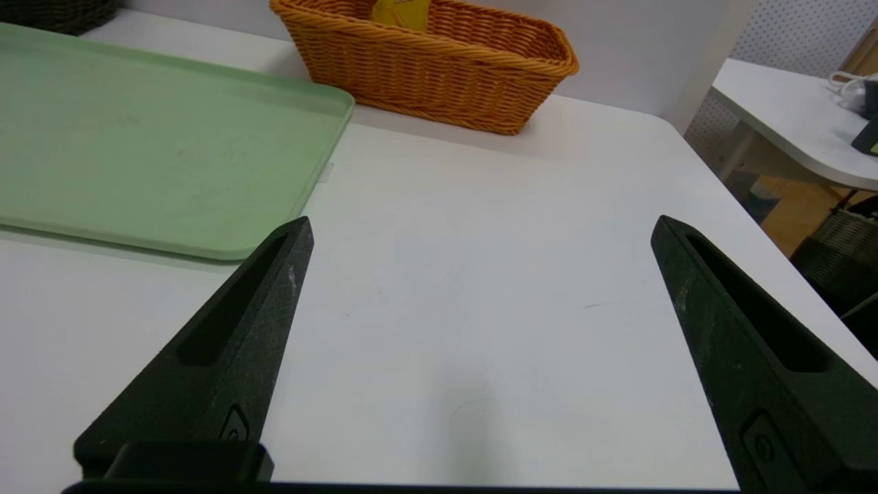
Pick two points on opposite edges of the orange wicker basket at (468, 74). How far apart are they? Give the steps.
Real size ≈ 25.2 cm
Edge pixels: (286, 26), (557, 84)
Size in pixels = √((557 − 286)² + (84 − 26)²) = 277 px
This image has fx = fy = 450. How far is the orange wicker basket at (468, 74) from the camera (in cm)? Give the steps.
Depth = focal length × real size ÷ size in pixels = 450 × 25.2 ÷ 277 = 40.9 cm
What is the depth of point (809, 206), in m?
1.60
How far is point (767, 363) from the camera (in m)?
0.07
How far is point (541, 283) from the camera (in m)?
0.30
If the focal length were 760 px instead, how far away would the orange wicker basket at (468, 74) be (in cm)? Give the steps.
Depth = focal length × real size ÷ size in pixels = 760 × 25.2 ÷ 277 = 69.1 cm
